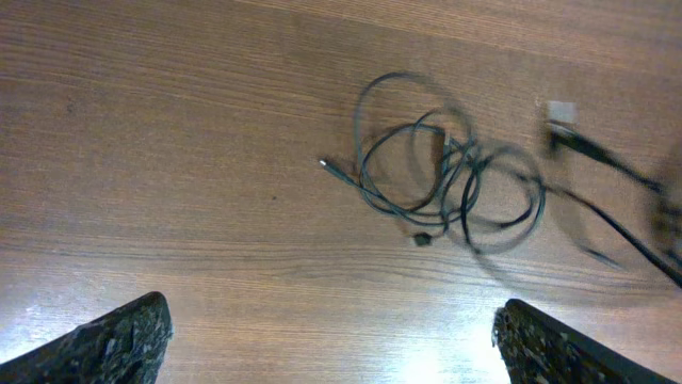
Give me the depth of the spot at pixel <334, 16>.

35.6 centimetres

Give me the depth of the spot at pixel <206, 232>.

35.6 centimetres

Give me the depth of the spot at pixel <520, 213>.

40.7 centimetres

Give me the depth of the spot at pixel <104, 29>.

32.6 centimetres

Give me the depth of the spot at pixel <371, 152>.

37.4 centimetres

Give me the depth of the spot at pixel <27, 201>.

32.9 centimetres

